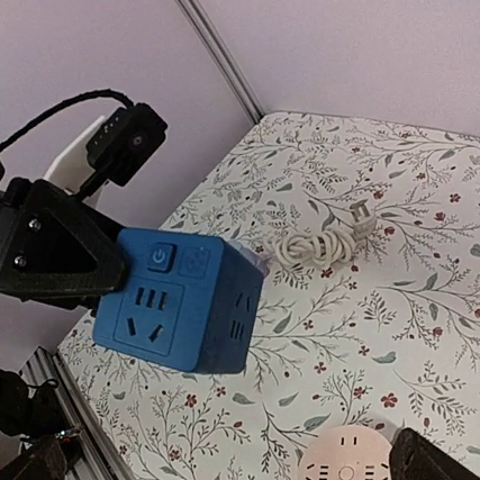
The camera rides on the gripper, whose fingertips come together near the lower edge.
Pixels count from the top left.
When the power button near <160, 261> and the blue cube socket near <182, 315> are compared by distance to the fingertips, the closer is the blue cube socket.
